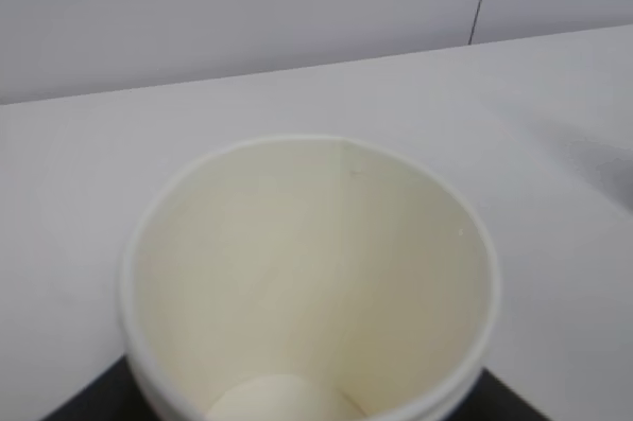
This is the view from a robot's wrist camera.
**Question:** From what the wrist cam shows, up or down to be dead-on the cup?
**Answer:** Up

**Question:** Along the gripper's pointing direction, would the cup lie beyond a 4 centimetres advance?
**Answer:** No

